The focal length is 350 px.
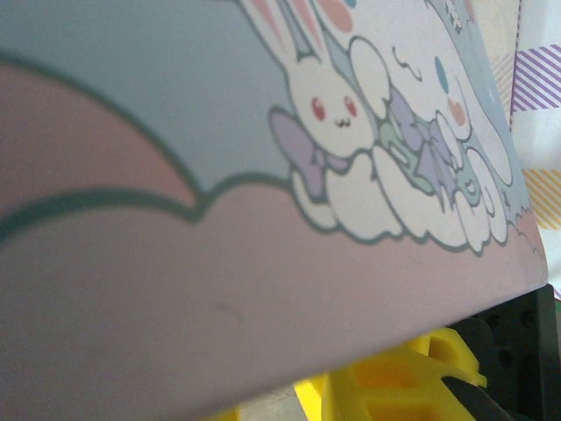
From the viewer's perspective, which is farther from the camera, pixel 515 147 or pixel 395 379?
pixel 515 147

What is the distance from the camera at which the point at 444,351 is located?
119mm

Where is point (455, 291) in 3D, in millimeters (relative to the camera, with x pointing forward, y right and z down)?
(81, 43, 19)

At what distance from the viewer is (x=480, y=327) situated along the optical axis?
0.396 feet

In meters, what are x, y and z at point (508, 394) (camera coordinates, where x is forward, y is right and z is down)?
(0.116, 0.080, 0.062)

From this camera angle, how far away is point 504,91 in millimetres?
440

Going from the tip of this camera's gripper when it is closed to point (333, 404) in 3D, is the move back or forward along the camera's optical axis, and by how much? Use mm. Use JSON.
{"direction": "back", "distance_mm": 36}

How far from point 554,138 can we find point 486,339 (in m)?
0.516

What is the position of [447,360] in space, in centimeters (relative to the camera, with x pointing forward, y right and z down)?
(11.9, 6.0, 5.2)

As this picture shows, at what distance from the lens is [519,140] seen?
521 millimetres

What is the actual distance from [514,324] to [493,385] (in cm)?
2.4

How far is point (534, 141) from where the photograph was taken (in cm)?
50.7

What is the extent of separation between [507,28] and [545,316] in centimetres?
44.1

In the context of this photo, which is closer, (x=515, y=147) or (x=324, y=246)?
(x=324, y=246)

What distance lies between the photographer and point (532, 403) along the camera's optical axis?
0.114 metres

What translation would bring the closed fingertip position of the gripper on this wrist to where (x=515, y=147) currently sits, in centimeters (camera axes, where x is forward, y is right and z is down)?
(43.3, 37.0, -13.4)

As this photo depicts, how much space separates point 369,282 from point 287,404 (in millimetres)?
171

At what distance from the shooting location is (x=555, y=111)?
1.597ft

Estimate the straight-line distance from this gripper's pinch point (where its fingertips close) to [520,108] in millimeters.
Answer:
593

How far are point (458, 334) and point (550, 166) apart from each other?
516mm

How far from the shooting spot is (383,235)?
0.065 meters

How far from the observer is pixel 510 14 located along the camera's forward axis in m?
0.424
